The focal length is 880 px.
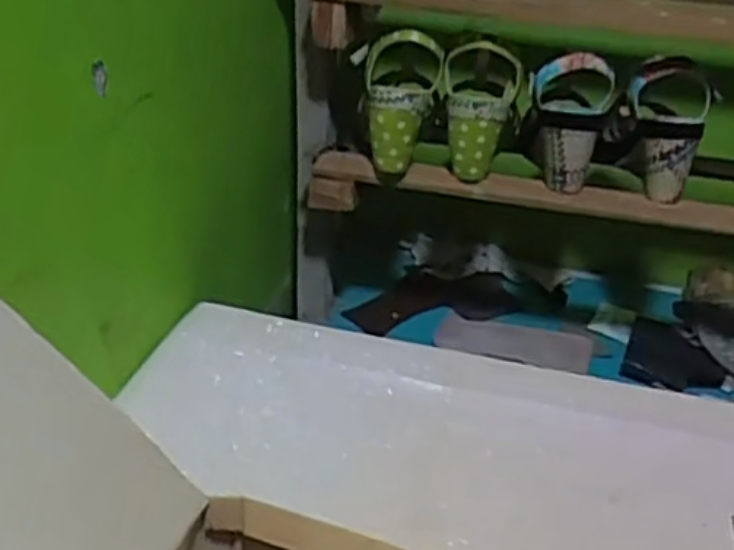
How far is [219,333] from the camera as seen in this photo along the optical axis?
0.820m

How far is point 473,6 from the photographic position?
2.698 ft

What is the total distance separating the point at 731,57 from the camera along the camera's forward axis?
2.818 feet

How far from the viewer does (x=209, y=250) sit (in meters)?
1.055

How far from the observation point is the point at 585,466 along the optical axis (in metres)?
0.708

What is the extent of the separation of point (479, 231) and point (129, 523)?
0.858 metres

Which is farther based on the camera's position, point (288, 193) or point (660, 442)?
point (288, 193)

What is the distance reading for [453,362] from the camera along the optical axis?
2.624ft

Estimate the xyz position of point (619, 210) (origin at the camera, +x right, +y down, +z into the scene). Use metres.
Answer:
(0.253, -0.064, 0.875)

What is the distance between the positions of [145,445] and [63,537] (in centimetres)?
6.7

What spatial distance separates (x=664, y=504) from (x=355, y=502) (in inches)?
9.37

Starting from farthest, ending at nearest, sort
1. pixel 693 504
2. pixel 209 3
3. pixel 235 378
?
pixel 209 3, pixel 235 378, pixel 693 504

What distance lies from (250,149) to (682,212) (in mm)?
473

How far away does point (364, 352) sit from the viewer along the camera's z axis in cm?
79.7

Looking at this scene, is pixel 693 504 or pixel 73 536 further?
pixel 693 504

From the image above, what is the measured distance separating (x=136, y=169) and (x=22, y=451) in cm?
59.4

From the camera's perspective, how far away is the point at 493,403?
75.9 centimetres

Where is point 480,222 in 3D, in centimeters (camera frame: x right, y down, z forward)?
(16.0, -7.4, 123.2)

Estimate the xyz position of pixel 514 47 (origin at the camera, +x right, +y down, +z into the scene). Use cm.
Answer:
(16.9, -26.1, 99.6)

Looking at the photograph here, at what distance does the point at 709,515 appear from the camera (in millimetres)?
665

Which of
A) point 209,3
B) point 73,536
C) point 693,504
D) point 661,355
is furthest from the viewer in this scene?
point 661,355

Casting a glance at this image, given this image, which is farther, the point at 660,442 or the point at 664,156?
the point at 664,156

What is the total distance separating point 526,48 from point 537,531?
576 mm
